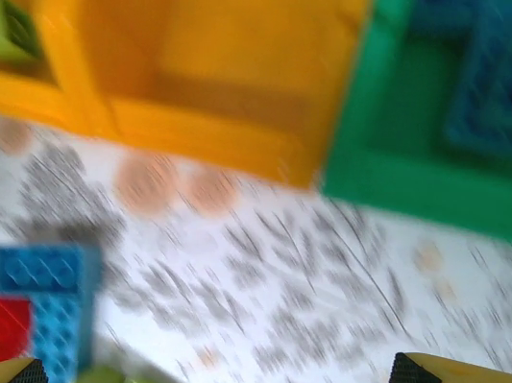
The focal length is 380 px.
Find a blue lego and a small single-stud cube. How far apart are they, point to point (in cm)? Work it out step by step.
Blue lego: at (59, 269), depth ≈ 22.2 cm
Small single-stud cube: at (7, 38), depth ≈ 21.8 cm
Offset in the image plane ≈ 13.9 cm
Depth offset = 22.2 − 21.8 = 0.4 cm
Total distance = √(offset in the image plane² + depth offset²) = √(13.9² + 0.4²) = 13.9 cm
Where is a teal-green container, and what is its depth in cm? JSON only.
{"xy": [394, 162], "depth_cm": 14.9}
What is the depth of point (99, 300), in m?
0.239
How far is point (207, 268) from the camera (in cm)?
22.0
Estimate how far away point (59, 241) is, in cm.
24.6
